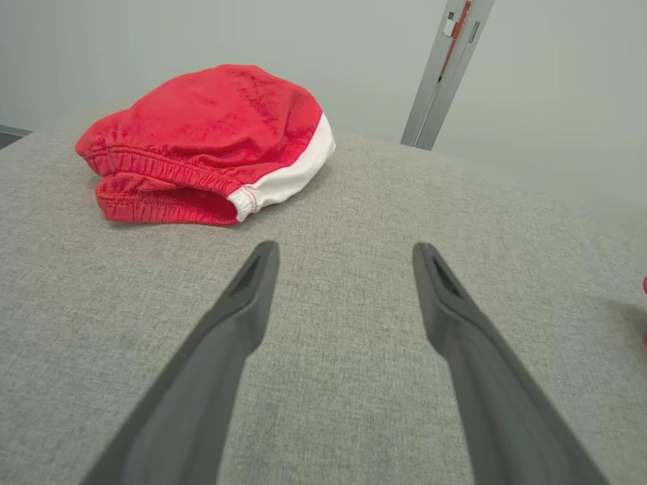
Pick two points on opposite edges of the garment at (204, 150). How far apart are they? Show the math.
Actual span ≈ 18.4 cm
Edge pixels: (97, 202), (314, 99)
Apparent span = sqrt((314 - 97)^2 + (202 - 99)^2) = 240 px
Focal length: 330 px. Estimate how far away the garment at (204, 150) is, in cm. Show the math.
Distance from the camera = focal length * actual span / apparent span = 330 * 18.4 / 240 = 25.3 cm
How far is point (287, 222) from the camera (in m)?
0.24
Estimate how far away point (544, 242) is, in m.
0.29
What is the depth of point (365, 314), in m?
0.20
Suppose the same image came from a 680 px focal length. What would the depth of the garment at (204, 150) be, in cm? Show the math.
Distance from the camera = focal length * actual span / apparent span = 680 * 18.4 / 240 = 52.1 cm
